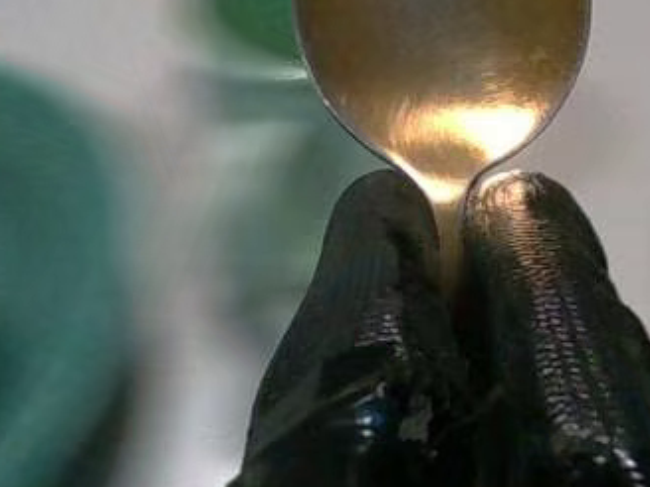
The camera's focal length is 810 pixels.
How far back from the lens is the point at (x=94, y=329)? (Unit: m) 0.194 m
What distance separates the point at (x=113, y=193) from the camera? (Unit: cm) 22.7 cm
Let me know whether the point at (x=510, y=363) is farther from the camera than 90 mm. No
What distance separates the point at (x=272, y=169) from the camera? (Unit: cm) 19.8 cm
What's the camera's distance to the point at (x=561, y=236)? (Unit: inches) 3.2 in
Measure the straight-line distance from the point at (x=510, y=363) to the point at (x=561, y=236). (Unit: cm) 2.0 cm
